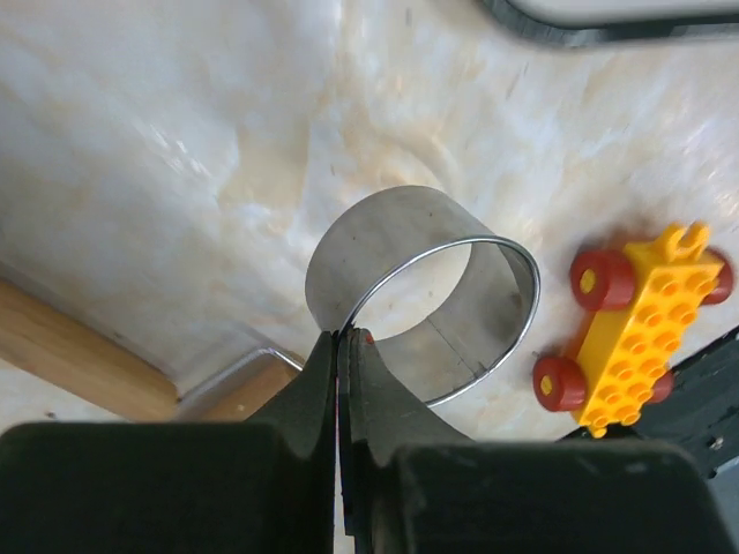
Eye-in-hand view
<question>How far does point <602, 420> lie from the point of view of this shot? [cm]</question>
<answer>25.0 centimeters</answer>
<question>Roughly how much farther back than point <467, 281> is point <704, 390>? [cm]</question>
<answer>11.0 centimeters</answer>
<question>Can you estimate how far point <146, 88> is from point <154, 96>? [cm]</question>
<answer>0.3 centimeters</answer>
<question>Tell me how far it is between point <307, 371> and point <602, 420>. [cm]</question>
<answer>19.6 centimeters</answer>
